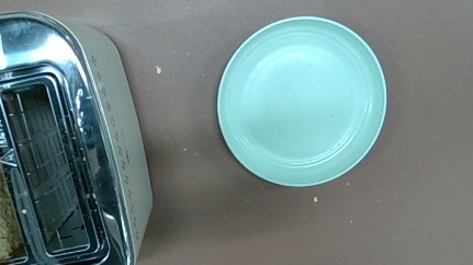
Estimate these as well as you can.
Compared with the spot now at the image centre, does the toaster slip out of the picture earlier or later when the camera turns left?
Later

If a pan meant to centre the toaster went the wrong way, which edge of the view would the toaster drift toward, left or right?
Left

